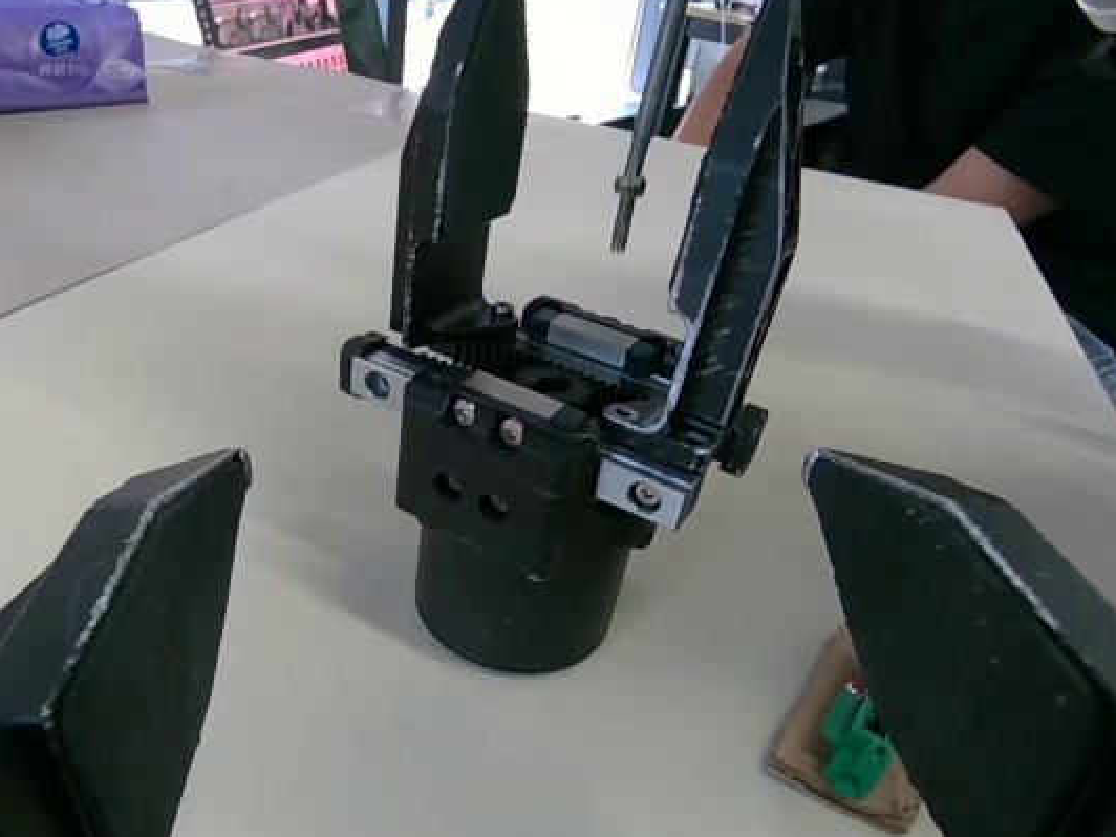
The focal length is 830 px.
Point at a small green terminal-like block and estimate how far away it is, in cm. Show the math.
Pixel: (865, 754)
Edges: (833, 705), (870, 791)
Span in the image = sqrt((870 - 833)**2 + (791 - 705)**2) = 94 px
Real span ~ 1.8 cm
Depth = focal length * real span / span in the image = 830 * 1.8 / 94 = 15.9 cm
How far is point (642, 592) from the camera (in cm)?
20.6
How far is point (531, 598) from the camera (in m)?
0.168
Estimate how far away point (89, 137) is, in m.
0.488
